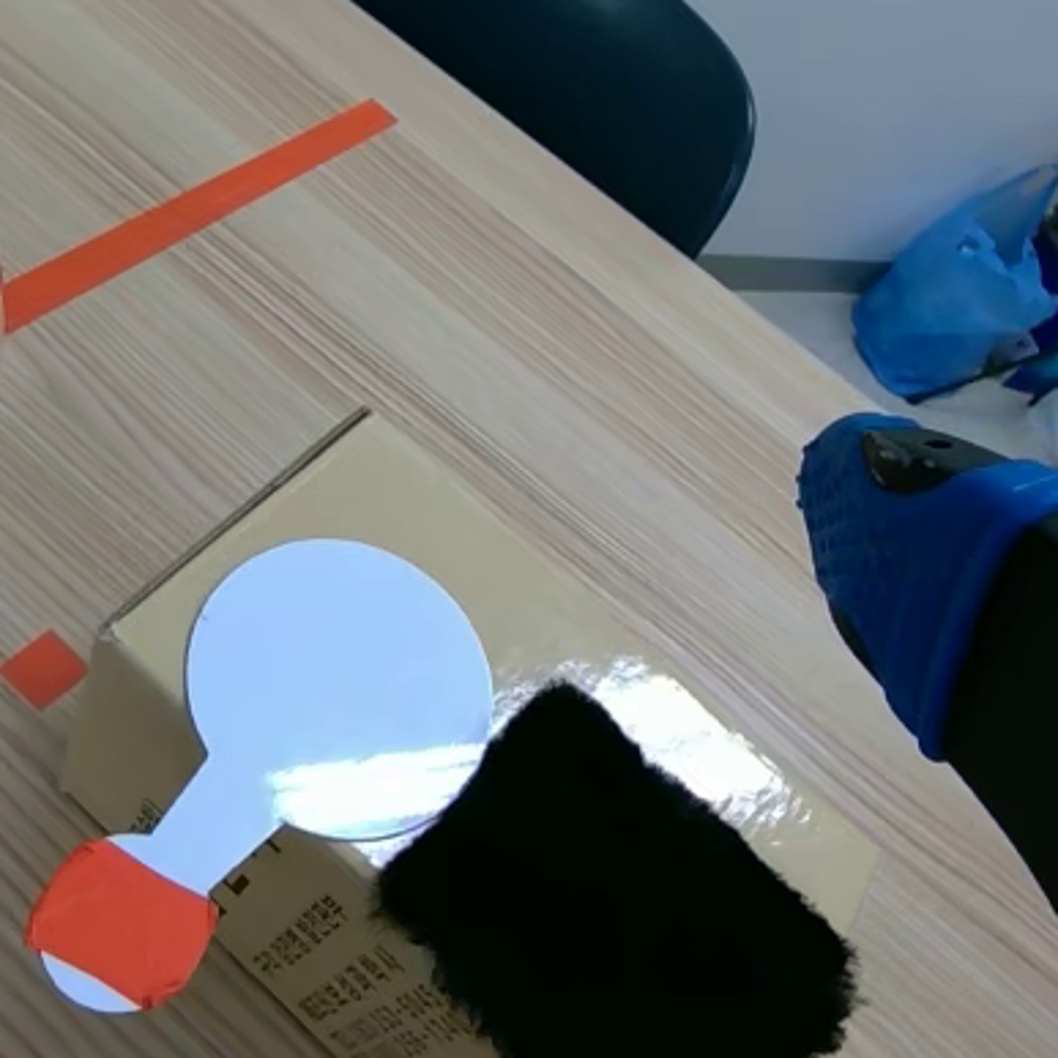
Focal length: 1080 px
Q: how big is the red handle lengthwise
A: 3.1 cm
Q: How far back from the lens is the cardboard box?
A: 24.9 cm
